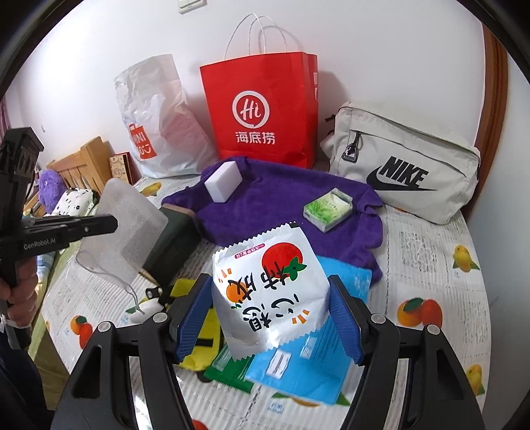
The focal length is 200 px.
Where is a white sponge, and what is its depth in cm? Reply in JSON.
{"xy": [225, 179], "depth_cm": 38.3}
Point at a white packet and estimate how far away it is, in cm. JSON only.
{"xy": [264, 309], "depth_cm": 9.9}
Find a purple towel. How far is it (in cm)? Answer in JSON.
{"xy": [273, 193], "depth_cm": 41.0}
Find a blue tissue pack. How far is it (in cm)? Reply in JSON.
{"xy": [308, 367], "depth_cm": 14.3}
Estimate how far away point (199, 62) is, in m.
0.408
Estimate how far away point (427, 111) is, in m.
0.332
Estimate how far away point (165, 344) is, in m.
0.062
